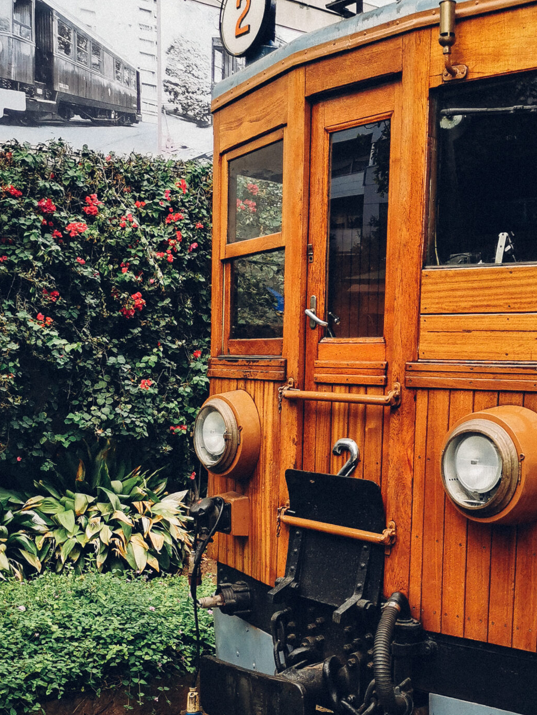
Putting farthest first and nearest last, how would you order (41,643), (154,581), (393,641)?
(154,581), (41,643), (393,641)

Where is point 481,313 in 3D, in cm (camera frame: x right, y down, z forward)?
(75, -15, 329)

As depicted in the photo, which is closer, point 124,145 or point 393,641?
point 393,641

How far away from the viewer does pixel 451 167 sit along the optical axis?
3445 mm

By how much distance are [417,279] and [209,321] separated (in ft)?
18.5

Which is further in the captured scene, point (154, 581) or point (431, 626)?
point (154, 581)

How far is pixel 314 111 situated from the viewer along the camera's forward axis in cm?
394

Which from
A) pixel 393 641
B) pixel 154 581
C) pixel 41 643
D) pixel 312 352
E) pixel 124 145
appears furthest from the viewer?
pixel 124 145

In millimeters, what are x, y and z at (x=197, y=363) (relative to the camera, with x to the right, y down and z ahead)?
(-643, 66, 8484)

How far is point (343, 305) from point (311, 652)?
4.67 ft

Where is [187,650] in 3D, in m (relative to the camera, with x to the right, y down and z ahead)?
(-0.51, 1.82, 5.58)

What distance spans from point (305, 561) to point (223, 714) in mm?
712

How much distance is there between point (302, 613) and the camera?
3776 millimetres

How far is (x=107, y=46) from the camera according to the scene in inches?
365

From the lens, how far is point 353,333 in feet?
12.4

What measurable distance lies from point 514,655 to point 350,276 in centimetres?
162

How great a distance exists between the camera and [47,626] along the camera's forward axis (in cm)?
545

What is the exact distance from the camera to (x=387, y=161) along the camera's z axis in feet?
11.9

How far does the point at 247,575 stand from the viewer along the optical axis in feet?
14.0

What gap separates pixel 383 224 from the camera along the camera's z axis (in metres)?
3.67

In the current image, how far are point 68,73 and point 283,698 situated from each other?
7.01 metres

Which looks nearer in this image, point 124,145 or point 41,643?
point 41,643

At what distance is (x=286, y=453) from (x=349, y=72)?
1534 mm
